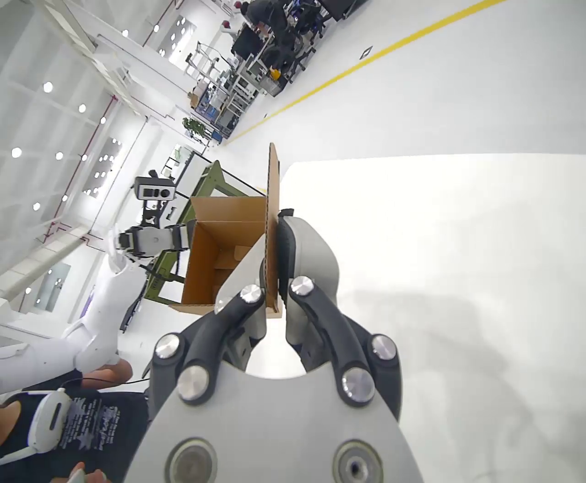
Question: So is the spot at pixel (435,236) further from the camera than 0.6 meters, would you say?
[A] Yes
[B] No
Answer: B

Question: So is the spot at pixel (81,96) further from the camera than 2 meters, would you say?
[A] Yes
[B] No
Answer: A

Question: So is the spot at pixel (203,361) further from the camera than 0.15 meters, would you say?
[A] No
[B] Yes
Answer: A

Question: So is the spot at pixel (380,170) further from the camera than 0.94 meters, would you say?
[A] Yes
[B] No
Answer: B

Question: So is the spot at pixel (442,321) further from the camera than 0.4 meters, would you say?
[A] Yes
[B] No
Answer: B

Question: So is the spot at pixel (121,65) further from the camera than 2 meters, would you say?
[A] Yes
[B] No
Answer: A

